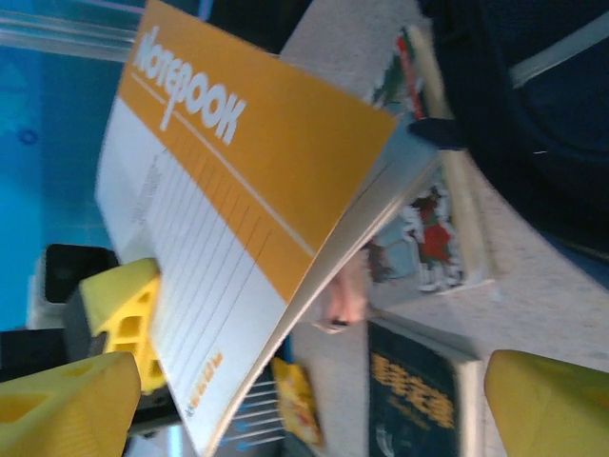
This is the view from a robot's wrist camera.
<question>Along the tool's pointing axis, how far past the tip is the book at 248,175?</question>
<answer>Approximately 2.3 in.</answer>
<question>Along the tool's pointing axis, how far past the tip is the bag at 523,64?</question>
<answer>Approximately 4.3 in.</answer>
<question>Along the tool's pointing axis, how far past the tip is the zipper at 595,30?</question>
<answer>Approximately 3.6 in.</answer>
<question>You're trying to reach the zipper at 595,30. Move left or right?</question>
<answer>Right!</answer>
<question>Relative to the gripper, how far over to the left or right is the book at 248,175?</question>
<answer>0.9 in left.</answer>
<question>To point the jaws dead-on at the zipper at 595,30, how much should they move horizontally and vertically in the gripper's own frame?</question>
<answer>4.2 in right, 3.1 in up.</answer>
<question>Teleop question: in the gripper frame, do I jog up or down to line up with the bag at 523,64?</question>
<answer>Up.</answer>
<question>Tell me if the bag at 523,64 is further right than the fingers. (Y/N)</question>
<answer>Y.</answer>
